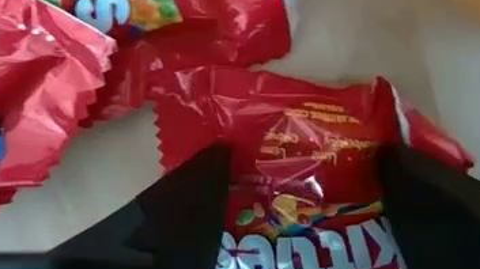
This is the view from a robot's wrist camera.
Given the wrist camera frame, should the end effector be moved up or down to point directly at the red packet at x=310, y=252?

down

